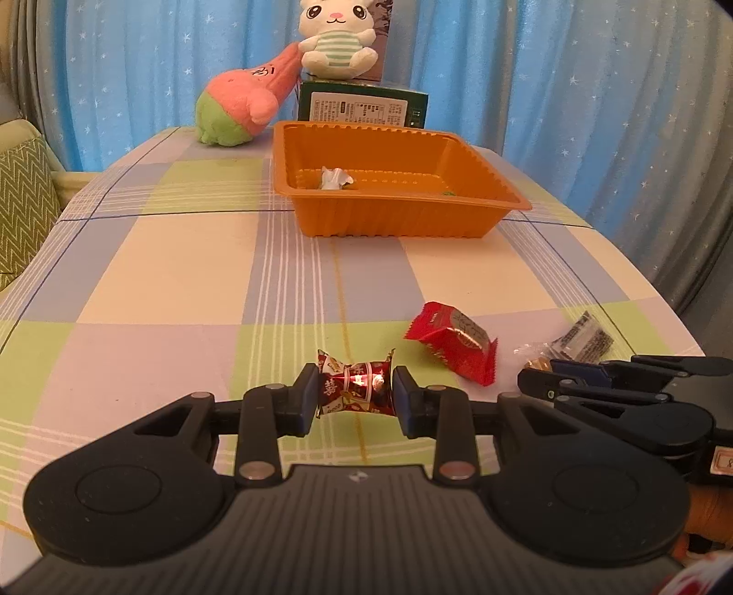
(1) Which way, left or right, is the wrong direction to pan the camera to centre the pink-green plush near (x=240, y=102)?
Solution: right
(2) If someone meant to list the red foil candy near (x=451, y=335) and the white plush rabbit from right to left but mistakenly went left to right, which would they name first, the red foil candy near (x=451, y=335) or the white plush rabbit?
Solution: the white plush rabbit
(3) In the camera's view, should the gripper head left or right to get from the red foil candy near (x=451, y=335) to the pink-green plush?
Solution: left
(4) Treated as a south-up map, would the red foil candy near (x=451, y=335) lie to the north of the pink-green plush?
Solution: yes
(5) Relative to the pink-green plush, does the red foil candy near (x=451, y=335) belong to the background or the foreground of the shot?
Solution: the foreground
